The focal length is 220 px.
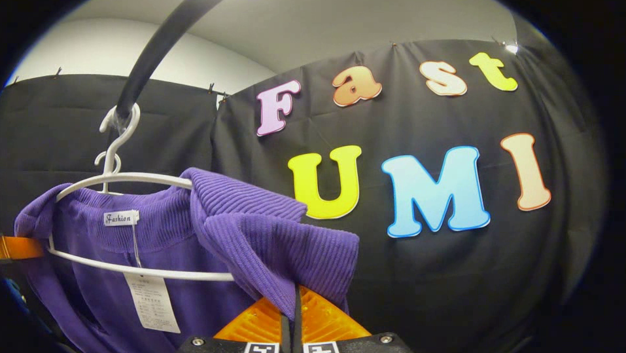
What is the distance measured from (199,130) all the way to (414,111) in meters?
1.213

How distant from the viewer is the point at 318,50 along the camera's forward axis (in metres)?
2.361

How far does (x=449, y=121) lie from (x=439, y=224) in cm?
41.2

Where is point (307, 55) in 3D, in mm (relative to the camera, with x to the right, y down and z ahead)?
(-22, -1890, 2464)

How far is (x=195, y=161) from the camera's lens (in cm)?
114.6

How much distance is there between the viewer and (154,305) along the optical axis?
125 mm

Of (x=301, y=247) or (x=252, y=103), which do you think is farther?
(x=252, y=103)

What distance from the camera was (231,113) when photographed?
120.0 centimetres

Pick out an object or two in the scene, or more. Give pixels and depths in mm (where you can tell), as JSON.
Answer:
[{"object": "white printed tag", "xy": [152, 302], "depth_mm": 125}, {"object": "white hanger", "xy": [133, 179]}]

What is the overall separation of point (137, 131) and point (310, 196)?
3.546 ft

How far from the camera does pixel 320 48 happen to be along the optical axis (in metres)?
2.307

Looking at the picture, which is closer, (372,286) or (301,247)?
(301,247)

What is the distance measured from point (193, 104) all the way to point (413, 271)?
156.9 cm

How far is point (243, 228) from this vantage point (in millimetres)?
115

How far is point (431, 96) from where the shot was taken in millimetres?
678

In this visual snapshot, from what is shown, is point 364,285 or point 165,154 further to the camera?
point 165,154

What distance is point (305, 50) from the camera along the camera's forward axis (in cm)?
233.3

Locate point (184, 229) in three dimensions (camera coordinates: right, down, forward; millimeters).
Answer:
(-111, 51, 152)
